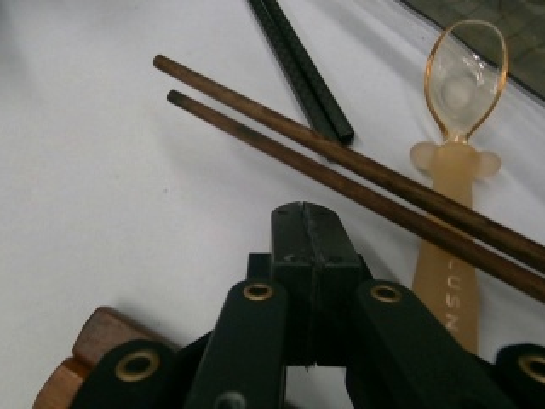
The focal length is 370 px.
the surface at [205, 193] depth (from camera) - 136 millimetres.
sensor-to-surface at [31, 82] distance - 176 millimetres.
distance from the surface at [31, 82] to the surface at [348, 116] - 152 millimetres.
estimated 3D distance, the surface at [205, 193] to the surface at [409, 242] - 72 millimetres.
